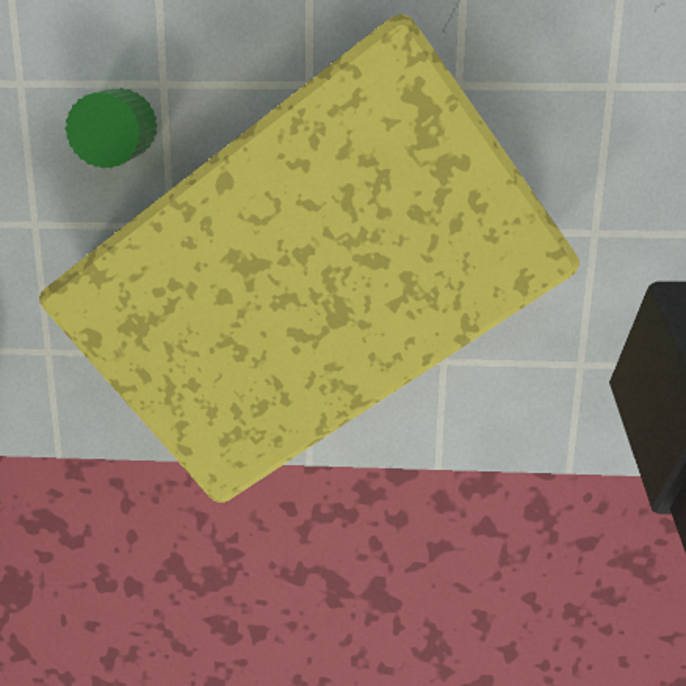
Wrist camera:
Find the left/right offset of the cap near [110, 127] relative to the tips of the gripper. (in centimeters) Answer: left by 3.8 cm
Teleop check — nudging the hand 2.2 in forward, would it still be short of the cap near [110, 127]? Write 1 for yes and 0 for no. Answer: 1
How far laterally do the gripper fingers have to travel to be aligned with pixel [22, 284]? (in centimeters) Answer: left by 6.8 cm
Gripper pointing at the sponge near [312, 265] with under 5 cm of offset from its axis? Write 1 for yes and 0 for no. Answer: 1
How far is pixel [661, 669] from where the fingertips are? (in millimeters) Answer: 190 mm
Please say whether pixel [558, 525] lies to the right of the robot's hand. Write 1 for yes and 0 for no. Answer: 1
